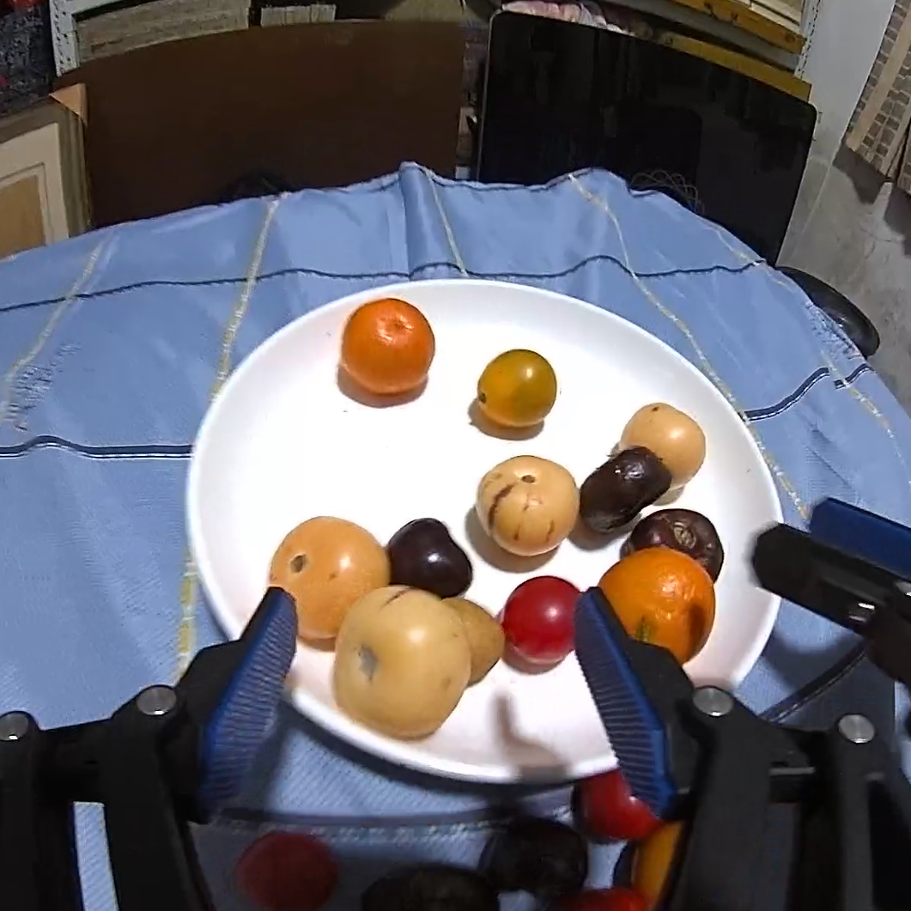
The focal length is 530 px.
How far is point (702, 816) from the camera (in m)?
0.051
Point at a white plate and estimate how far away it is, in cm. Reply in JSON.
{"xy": [288, 416], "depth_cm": 24.1}
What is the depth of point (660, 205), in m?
0.490
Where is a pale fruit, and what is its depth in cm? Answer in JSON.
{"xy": [399, 659], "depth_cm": 13.5}
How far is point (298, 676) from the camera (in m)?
0.148
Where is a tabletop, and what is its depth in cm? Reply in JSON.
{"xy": [56, 382], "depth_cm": 26.6}
